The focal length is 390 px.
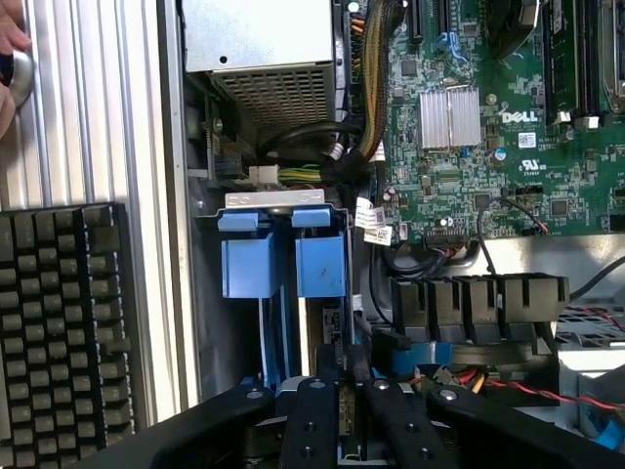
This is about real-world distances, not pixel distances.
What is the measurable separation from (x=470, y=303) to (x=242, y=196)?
0.150m

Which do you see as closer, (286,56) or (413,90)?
(286,56)

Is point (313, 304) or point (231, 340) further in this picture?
point (231, 340)

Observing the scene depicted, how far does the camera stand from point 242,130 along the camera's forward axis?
0.697ft

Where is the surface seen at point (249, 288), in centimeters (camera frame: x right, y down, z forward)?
(-2.8, 2.2, 17.3)

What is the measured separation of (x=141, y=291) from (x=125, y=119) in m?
0.155

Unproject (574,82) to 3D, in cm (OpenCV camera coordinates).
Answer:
(18.5, -11.0, 26.7)

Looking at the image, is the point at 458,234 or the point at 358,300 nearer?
the point at 358,300

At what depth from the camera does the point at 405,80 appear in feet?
0.984

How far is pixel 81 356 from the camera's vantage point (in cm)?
31.2

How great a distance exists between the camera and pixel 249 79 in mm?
172

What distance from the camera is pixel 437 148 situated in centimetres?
29.4

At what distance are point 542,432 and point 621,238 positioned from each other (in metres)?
0.300

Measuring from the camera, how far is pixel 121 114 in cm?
34.1

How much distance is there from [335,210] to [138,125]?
9.92 inches

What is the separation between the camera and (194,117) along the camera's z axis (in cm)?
17.4

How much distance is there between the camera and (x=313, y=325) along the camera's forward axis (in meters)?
0.181
